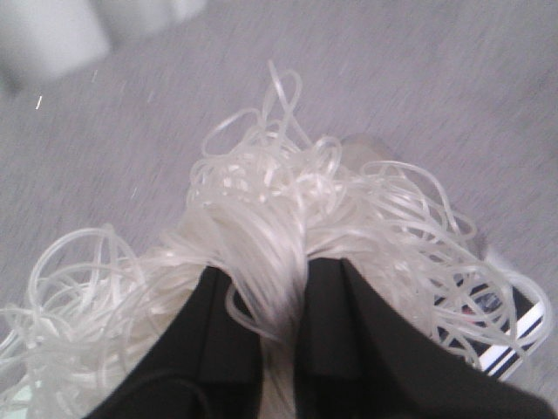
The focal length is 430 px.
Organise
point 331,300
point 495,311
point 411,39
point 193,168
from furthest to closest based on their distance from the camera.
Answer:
point 411,39
point 193,168
point 495,311
point 331,300

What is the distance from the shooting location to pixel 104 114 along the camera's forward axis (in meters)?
0.468

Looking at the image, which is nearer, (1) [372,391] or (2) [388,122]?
(1) [372,391]

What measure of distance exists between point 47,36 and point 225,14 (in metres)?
0.218

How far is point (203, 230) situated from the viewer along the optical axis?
0.125m

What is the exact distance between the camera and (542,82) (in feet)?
1.499

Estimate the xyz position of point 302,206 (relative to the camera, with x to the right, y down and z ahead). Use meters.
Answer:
(0.007, 0.005, 0.134)

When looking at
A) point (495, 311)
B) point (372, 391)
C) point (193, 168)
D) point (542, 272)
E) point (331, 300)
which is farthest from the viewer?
point (193, 168)

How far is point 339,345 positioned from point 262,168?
0.273 ft

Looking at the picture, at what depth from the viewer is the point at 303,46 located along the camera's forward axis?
52.0 centimetres

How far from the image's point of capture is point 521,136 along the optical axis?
1.360ft

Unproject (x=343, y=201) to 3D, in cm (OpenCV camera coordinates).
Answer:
(2.5, 0.4, 16.5)

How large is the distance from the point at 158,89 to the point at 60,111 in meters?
0.108

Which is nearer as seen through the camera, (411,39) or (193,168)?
(193,168)

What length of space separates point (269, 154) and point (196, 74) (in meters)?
0.371

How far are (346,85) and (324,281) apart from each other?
399 millimetres

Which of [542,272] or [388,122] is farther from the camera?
[388,122]

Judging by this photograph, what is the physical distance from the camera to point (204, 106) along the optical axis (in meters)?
0.467

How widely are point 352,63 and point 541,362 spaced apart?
34.6 centimetres

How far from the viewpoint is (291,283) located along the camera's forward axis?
10.6cm

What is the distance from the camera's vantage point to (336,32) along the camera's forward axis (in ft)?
1.746

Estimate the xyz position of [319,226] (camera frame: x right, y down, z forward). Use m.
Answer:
(0.013, 0.012, 0.137)

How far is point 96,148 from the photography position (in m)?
0.439
